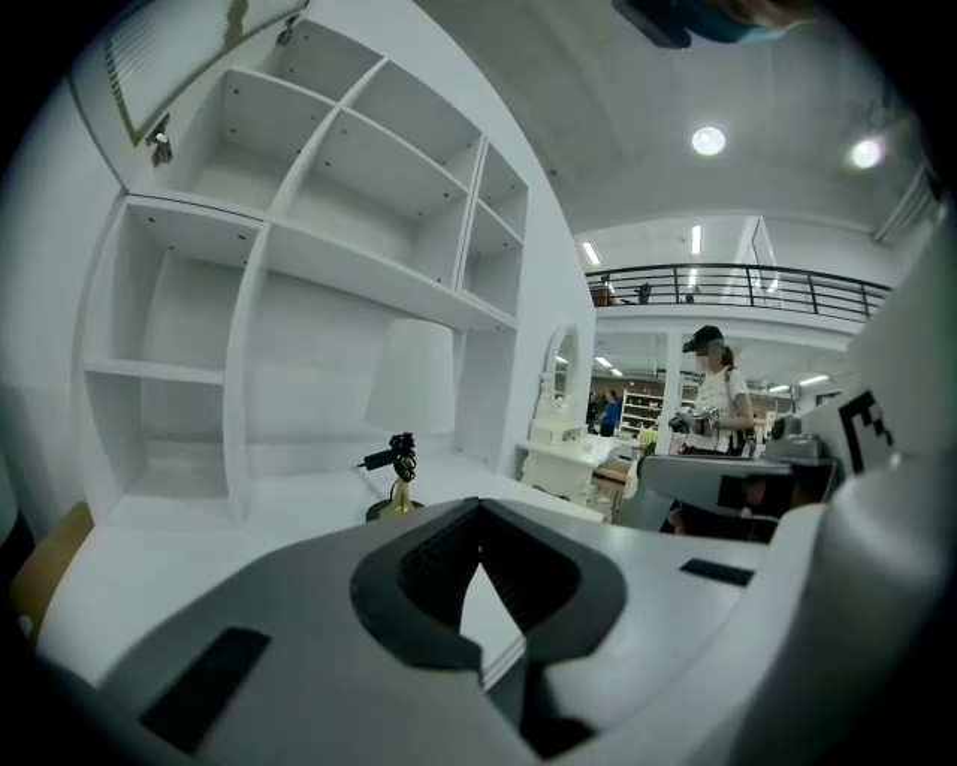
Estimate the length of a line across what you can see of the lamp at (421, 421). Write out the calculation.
Physical size: about 14.3 cm
Endpoints: (365, 418), (453, 424)
Size in pixels = sqrt((453 - 365)^2 + (424 - 418)^2) = 88 px
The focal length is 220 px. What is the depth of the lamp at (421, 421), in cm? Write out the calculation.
Distance = focal length * physical size / size in pixels = 220 * 14.3 / 88 = 35.8 cm
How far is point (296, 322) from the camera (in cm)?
48.5
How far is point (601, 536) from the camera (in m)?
0.063
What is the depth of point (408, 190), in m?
0.522
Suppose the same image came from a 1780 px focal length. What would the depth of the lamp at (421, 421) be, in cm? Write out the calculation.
Distance = focal length * physical size / size in pixels = 1780 * 14.3 / 88 = 289.2 cm
